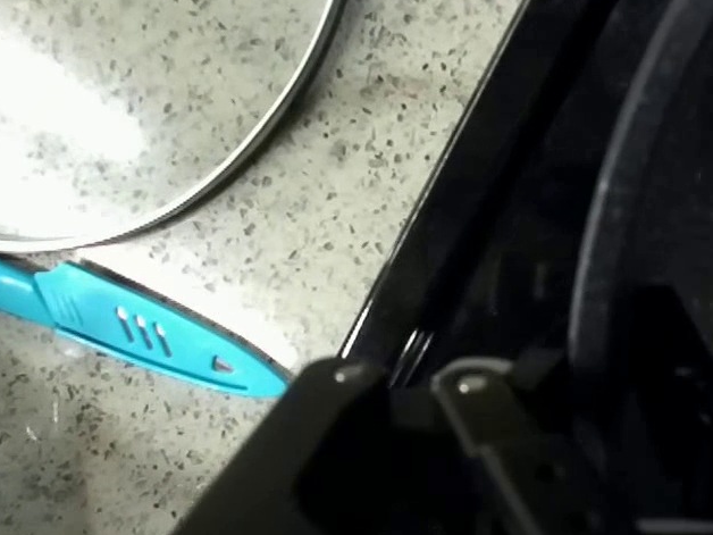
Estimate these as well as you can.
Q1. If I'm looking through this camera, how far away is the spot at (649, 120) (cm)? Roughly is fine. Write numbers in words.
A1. Thirteen centimetres

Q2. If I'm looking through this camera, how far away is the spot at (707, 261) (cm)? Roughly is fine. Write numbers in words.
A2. Sixteen centimetres

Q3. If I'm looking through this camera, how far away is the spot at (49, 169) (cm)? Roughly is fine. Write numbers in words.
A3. Thirty-four centimetres

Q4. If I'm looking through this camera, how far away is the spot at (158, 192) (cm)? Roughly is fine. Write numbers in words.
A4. Thirty-two centimetres

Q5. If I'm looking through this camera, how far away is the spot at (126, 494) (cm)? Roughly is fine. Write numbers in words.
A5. Thirty-four centimetres

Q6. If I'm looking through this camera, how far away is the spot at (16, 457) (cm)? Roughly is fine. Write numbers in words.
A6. Thirty-five centimetres

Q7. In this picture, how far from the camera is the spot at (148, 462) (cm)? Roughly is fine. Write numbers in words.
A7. Thirty-three centimetres

